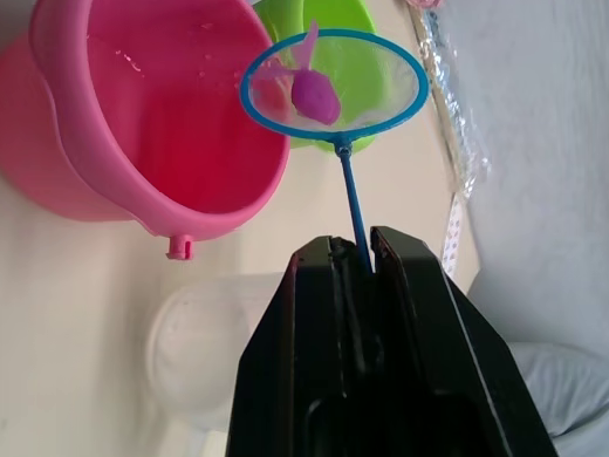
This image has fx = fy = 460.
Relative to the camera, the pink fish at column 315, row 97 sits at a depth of 7.1 in.
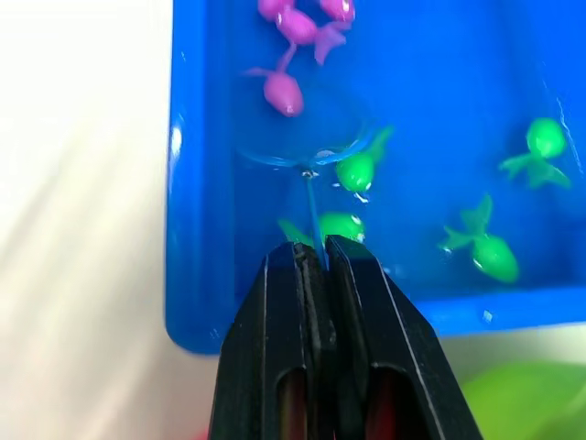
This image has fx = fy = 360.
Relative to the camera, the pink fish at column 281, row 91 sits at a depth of 6.6 in.
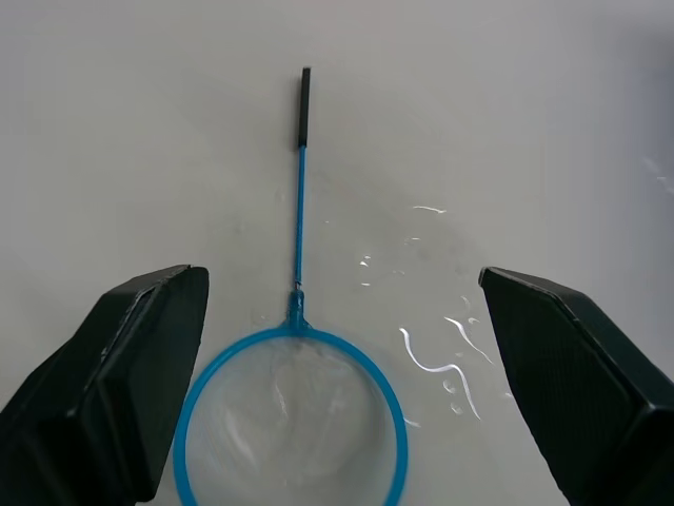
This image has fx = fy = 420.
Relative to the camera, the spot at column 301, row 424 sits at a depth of 5.6 in.
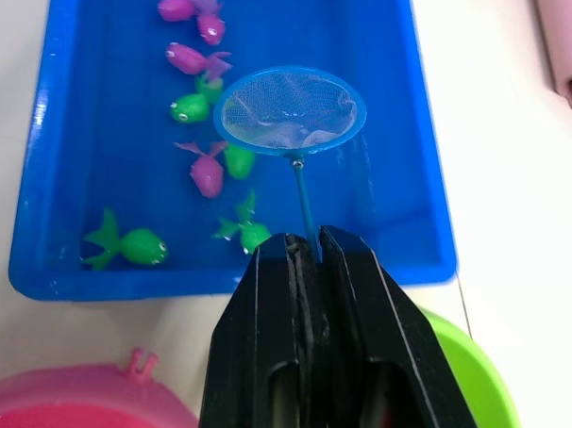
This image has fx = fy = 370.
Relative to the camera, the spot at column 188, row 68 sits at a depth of 8.8 in.
